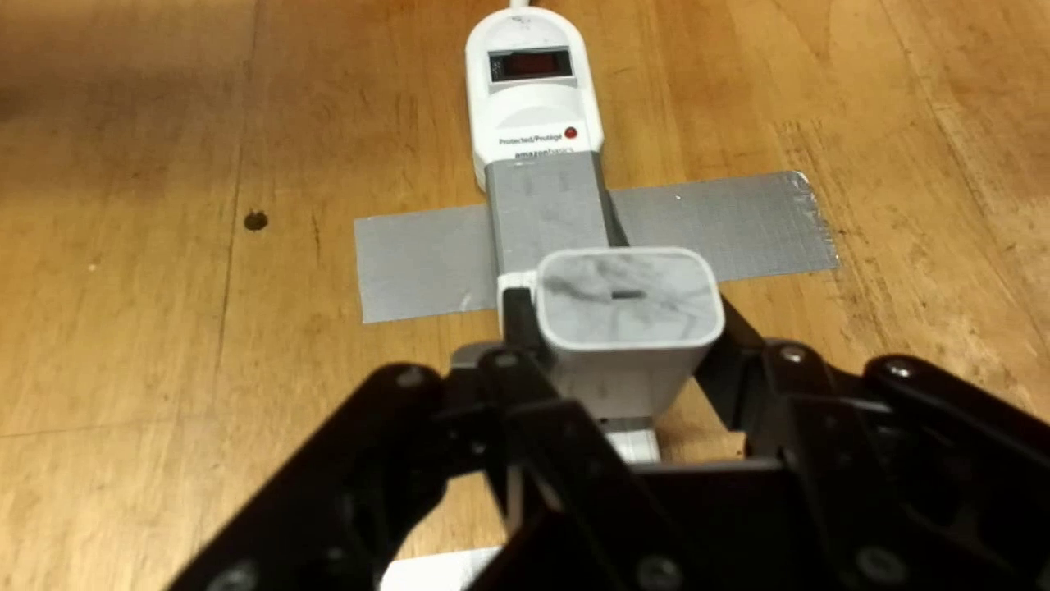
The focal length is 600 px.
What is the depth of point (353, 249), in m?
0.242
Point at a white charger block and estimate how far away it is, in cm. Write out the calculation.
Position in the image: (619, 373)
Edges: (542, 335), (722, 329)
Size in the image = sqrt((722 - 542)**2 + (335 - 329)**2) = 180 px
Actual size ~ 4.1 cm
Distance from the camera = focal length * actual size / size in the image = 600 * 4.1 / 180 = 13.7 cm
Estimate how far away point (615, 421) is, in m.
0.179
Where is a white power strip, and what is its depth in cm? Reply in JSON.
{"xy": [532, 110], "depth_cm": 23.2}
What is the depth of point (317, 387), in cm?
21.8
